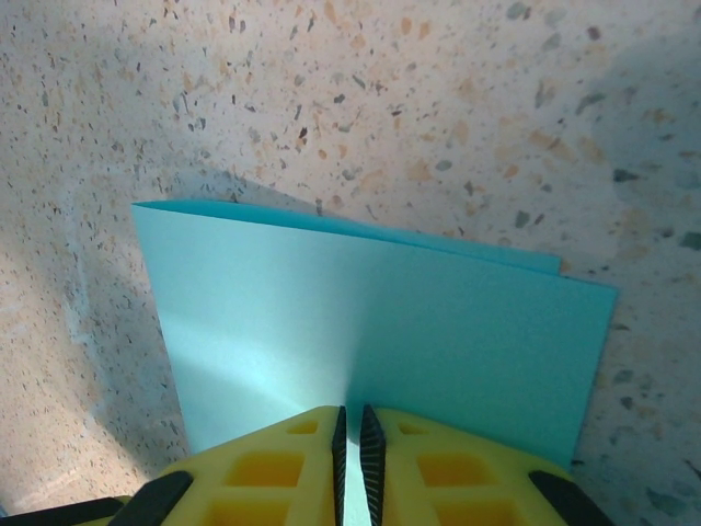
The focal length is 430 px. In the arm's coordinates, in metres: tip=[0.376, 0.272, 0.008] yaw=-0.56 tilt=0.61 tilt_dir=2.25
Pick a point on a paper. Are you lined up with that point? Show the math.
Paper: at (286, 322)
Spot straight below the gripper: (358, 426)
Gap right in the picture ≈ -0.018 m
Gap up in the picture ≈ 0.021 m
Picture right, in the arm's axes = (cos(yaw), sin(yaw)) = (cos(-0.56), sin(-0.56)) = (0.847, -0.531)
Picture up, in the arm's axes = (-sin(yaw), cos(yaw)) = (0.531, 0.847)
Move = gap right × picture right + gap up × picture up = -0.018 × (0.847, -0.531) + 0.021 × (0.531, 0.847) = (-0.004, 0.027) m
New position = tip + move = (0.376, 0.272) + (-0.004, 0.027) = (0.372, 0.299) m
Distance to move = √((-0.004)² + 0.027²) = 0.027 m
Lined up (within 0.02 m)? 0.027 ≥ 0.02, so no
